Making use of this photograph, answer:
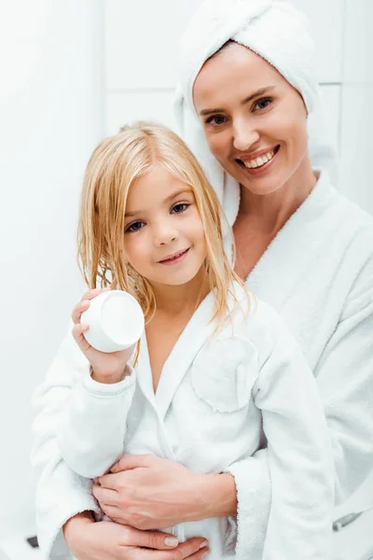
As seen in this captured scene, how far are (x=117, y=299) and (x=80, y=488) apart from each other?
0.36 m

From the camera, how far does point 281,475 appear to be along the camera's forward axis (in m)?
1.01

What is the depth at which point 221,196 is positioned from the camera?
51.8 inches

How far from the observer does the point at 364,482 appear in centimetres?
126

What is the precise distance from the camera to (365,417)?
3.83 feet

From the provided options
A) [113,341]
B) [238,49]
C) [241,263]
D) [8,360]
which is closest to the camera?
[113,341]

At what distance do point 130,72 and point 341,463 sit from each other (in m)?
1.11

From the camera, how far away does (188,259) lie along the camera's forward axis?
3.33ft

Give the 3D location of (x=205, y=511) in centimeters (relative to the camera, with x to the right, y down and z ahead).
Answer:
(3, 33, 100)

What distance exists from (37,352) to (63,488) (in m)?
0.81

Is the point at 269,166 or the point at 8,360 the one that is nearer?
the point at 269,166

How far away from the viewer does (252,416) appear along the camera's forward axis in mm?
1047

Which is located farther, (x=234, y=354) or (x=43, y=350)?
(x=43, y=350)

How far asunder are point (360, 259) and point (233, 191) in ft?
0.91

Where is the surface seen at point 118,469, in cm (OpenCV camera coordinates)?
(-10, 28, 103)

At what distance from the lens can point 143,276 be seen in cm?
113

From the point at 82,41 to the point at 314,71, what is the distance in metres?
0.82

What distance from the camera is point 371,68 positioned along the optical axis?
4.07 feet

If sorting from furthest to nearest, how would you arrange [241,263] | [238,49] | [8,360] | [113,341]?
1. [8,360]
2. [241,263]
3. [238,49]
4. [113,341]

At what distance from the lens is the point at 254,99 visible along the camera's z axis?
1.12 m

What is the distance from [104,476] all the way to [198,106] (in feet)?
2.01

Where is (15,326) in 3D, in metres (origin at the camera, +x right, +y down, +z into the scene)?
(-0.44, 0.12, 1.80)

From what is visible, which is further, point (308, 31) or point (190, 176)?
point (308, 31)
